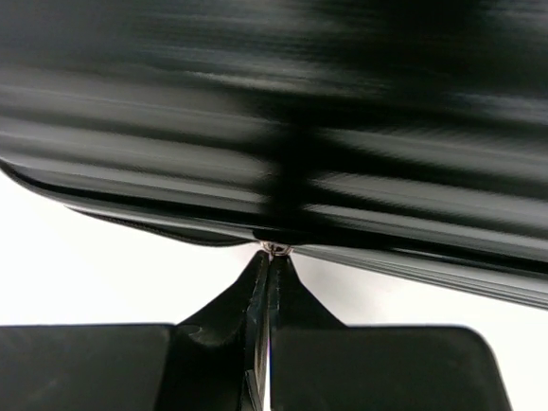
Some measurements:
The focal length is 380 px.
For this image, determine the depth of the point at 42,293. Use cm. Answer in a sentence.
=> Measured from the camera, the point at 42,293 is 26 cm away.
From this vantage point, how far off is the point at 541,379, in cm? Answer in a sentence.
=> The point at 541,379 lies at roughly 20 cm from the camera.
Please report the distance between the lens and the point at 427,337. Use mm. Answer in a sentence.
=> The distance from the camera to the point at 427,337 is 33 mm.
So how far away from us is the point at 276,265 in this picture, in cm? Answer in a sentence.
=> In camera coordinates, the point at 276,265 has a depth of 12 cm.
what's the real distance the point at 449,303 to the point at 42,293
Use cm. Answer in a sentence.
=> The actual distance between the point at 449,303 and the point at 42,293 is close to 27 cm.
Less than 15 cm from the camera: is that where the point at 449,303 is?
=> Nope.
